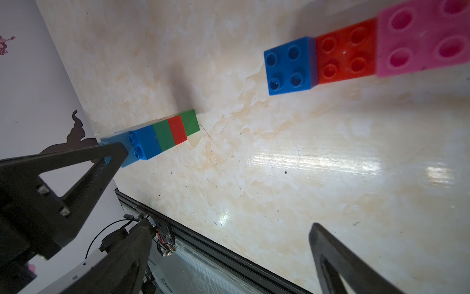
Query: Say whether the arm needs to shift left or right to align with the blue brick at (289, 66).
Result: My answer: right.
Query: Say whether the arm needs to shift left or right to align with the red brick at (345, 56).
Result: My answer: right.
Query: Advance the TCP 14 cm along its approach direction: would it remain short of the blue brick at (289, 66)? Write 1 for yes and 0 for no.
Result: 0
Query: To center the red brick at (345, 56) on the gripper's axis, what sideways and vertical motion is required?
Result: In the gripper's own frame, pointing the fingers straight at the red brick at (345, 56) calls for a shift of 7.8 cm to the right and 8.6 cm up.
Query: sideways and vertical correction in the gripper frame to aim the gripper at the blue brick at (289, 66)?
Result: Move 4.2 cm to the right and 8.0 cm up.
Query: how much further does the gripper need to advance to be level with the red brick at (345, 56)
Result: 6.2 cm more.
